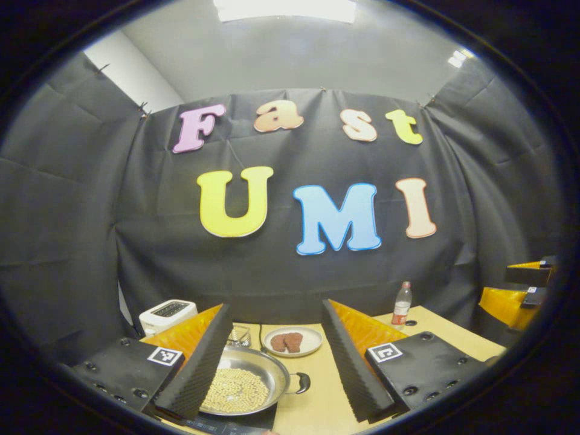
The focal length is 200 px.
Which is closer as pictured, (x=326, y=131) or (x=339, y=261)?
(x=339, y=261)

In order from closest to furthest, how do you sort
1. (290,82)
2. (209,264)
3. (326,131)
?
(209,264) < (326,131) < (290,82)

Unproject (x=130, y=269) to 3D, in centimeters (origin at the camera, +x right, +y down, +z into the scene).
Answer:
(-83.4, 31.5, 72.4)

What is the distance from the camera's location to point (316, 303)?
2.502ft

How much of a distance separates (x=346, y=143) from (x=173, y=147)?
0.947 metres

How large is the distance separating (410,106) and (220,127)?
1.329 metres

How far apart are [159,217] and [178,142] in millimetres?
501

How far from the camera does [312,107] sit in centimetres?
93.7

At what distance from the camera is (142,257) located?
0.749 m

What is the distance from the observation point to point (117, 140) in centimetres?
71.8

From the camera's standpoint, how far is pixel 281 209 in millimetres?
838

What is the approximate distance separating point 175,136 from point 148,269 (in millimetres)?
871

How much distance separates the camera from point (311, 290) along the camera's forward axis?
774 mm

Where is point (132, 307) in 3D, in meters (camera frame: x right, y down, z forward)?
(-0.879, 0.588, 0.699)

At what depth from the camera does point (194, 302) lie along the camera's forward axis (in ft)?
2.464

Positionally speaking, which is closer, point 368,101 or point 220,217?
point 220,217

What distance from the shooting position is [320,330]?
683 mm

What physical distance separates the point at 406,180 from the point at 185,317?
117.8 centimetres

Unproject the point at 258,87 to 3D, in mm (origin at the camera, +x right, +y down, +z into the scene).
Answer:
(-343, -1842, 1876)

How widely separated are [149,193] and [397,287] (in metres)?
1.353

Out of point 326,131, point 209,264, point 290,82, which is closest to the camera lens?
point 209,264

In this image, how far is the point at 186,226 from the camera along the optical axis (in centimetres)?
79.9
